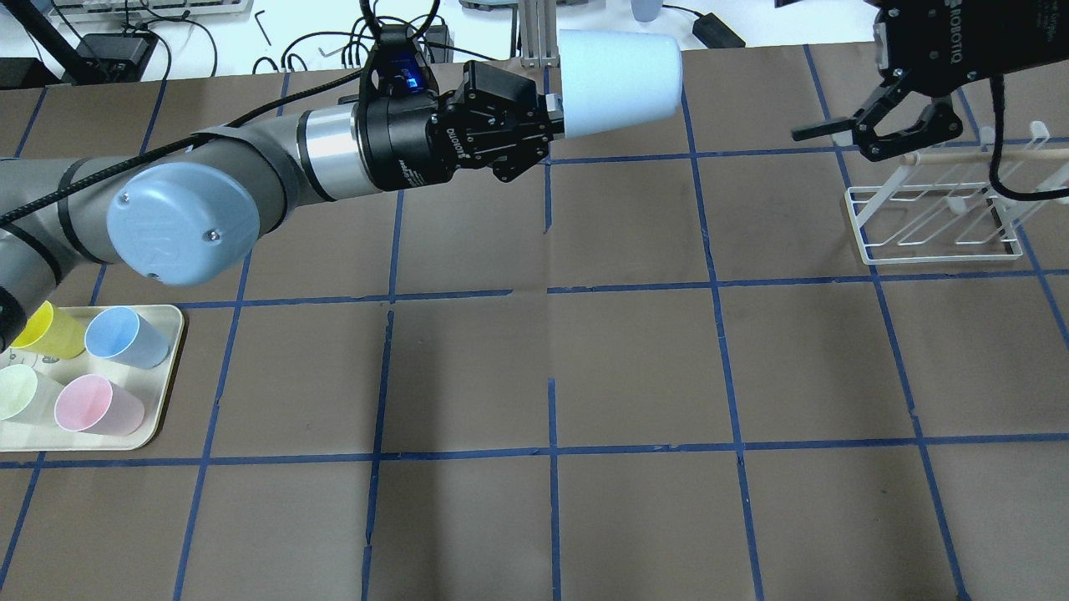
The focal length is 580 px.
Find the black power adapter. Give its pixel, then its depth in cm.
(712, 32), 115.4 cm
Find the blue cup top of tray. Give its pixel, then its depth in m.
(115, 332), 0.846 m
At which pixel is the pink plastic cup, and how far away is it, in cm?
(84, 402), 80.4 cm
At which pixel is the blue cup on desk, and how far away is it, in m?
(642, 10), 1.187 m
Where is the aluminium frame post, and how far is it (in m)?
(539, 32), 0.996 m
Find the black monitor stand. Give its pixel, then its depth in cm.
(15, 73), 117.0 cm
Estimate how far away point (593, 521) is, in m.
0.744
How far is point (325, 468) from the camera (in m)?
0.793
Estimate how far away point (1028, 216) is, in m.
0.863
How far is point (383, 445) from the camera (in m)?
0.800
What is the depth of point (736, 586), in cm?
70.4
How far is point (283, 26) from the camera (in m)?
1.271
